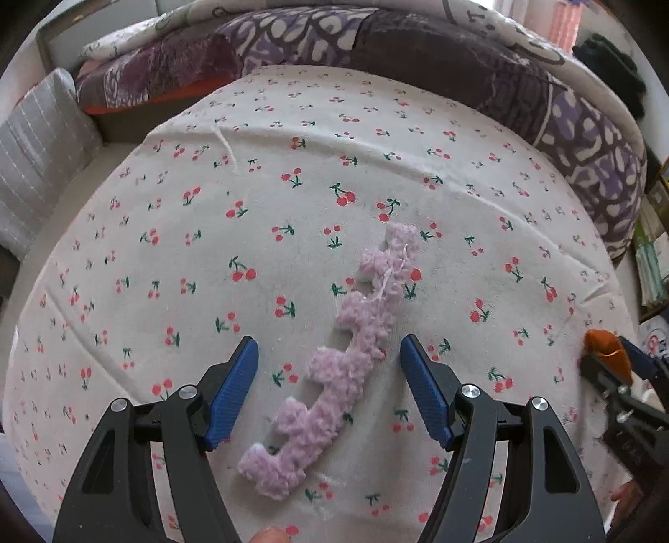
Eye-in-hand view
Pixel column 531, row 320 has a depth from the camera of twelve centimetres.
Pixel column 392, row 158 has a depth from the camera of sixteen centimetres.
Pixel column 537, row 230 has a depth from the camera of fourteen centimetres.
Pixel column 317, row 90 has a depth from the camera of twenty-two centimetres.
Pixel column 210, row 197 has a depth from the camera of fifteen centimetres.
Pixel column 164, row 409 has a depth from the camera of six centimetres.
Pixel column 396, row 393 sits eleven centimetres from the camera.
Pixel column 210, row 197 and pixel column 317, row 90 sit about seventeen centimetres from each other.
